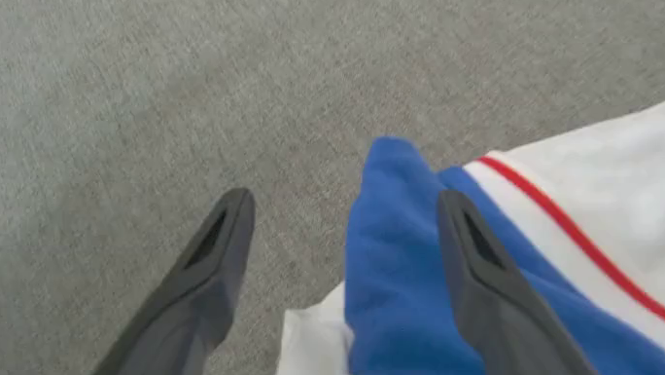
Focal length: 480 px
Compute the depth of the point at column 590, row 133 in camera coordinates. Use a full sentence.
Measured from the camera, the point at column 590, row 133 is 17.7 cm away.
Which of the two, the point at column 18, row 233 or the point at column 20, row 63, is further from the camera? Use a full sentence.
Checking the point at column 18, row 233 against the point at column 20, row 63, the farther from the camera turns out to be the point at column 20, row 63.
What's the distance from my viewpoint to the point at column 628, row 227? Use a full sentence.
The depth at the point at column 628, row 227 is 16.0 cm.
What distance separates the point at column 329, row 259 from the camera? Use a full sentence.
The camera sees the point at column 329, row 259 at a depth of 17.6 cm.
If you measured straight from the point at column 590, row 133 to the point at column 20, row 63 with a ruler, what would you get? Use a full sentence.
Measured in 3D, the distance from the point at column 590, row 133 to the point at column 20, row 63 is 27.6 cm.
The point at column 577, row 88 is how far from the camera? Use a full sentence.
In camera coordinates, the point at column 577, row 88 has a depth of 18.8 cm.
